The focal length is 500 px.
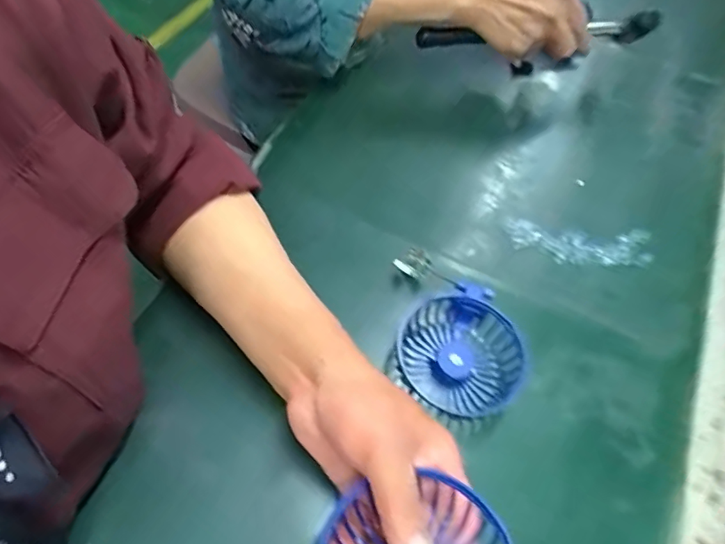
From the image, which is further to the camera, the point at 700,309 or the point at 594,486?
the point at 700,309

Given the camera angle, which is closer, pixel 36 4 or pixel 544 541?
pixel 36 4

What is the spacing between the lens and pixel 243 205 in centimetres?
37.1

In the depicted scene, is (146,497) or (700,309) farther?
(700,309)

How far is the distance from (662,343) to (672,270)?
0.224ft

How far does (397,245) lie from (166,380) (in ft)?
0.69

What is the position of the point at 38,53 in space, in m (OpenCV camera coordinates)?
(-0.141, -0.095, 0.212)

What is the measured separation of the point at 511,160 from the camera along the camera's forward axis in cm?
51.1

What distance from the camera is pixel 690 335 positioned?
411 millimetres

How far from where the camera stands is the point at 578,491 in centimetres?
34.6

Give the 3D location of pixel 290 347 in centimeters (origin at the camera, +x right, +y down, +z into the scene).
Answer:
(-4.3, 4.6, 29.9)

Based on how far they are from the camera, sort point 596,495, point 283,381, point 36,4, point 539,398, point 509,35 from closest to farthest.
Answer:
point 36,4 < point 283,381 < point 596,495 < point 539,398 < point 509,35

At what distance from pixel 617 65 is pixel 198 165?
1.592ft

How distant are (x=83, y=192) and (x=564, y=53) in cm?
46.3

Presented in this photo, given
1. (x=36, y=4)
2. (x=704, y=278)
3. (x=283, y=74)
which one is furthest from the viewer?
(x=283, y=74)

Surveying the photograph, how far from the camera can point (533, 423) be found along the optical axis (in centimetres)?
37.0

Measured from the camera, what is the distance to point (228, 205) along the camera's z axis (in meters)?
0.36

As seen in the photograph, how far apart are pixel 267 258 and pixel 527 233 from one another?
23.8 centimetres

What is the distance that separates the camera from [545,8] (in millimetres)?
462

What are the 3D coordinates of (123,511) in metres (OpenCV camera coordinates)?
(-0.154, 0.153, 0.314)

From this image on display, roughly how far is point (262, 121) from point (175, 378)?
0.42m

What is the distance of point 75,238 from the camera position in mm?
242

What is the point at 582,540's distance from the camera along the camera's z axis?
327mm
